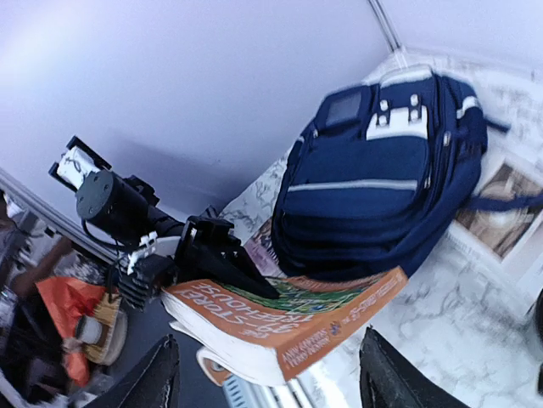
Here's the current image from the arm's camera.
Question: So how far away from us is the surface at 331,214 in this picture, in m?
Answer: I'd say 0.39m.

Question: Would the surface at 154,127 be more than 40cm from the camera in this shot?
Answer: yep

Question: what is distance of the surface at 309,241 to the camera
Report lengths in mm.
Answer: Looks like 420mm.

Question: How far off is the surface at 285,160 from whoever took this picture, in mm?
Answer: Roughly 708mm.

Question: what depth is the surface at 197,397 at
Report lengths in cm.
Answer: The surface at 197,397 sits about 44cm away.

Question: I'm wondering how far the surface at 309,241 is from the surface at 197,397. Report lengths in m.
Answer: It's about 0.35m.

